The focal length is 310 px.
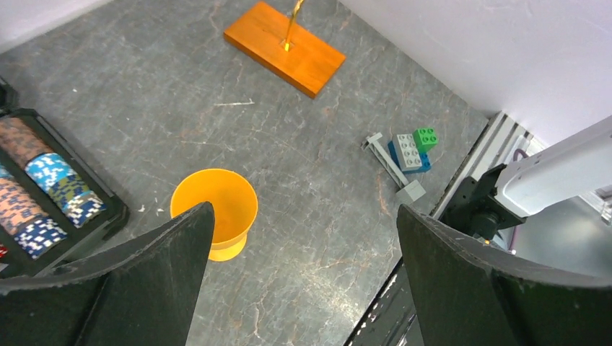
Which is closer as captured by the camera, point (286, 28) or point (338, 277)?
point (338, 277)

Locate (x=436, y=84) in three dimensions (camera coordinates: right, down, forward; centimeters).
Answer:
(27.5, -19.6, 68.3)

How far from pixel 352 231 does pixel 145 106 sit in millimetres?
401

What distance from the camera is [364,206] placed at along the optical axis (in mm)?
535

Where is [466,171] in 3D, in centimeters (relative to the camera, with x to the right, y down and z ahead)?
(30.6, -0.4, 61.0)

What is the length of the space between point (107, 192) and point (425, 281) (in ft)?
1.394

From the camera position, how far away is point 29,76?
0.491 m

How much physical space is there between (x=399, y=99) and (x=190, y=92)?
1.330 feet

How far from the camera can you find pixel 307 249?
1.597 ft

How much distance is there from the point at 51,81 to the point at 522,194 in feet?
2.362

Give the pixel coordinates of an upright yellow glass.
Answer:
(219,216)

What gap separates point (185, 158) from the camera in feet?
1.632

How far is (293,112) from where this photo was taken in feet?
1.884

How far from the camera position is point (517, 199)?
1.345 ft

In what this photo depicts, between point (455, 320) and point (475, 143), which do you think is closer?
point (455, 320)

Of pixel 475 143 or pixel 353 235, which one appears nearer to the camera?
pixel 353 235

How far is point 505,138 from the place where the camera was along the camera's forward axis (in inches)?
26.26

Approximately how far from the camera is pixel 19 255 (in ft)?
1.177
